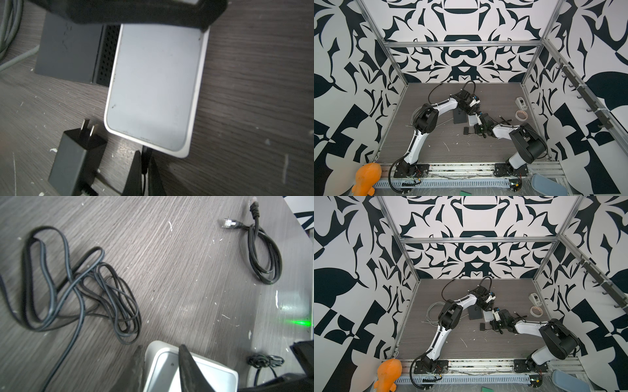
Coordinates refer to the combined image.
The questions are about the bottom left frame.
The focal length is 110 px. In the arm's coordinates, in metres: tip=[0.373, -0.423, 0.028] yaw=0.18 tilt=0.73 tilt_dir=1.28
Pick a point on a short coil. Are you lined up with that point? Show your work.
Short coil: at (267, 282)
Spot straight below the gripper: (159, 353)
Error right in the image ≈ 0.215 m
Error up in the image ≈ 0.079 m
Image right, in the arm's axes = (cos(yaw), sin(yaw)) = (cos(0.18), sin(0.18)) = (0.984, 0.179)
Image up, in the arm's axes = (-sin(yaw), cos(yaw)) = (-0.179, 0.984)
Move = error right · image right + error up · image up = 0.215 · (0.984, 0.179) + 0.079 · (-0.179, 0.984) = (0.197, 0.116) m
Target = tip + move = (0.373, -0.423) + (0.197, 0.116) = (0.570, -0.307) m
Distance to move = √(0.197² + 0.116²) = 0.229 m
Lined up (within 0.02 m)? 0.229 ≥ 0.02, so no
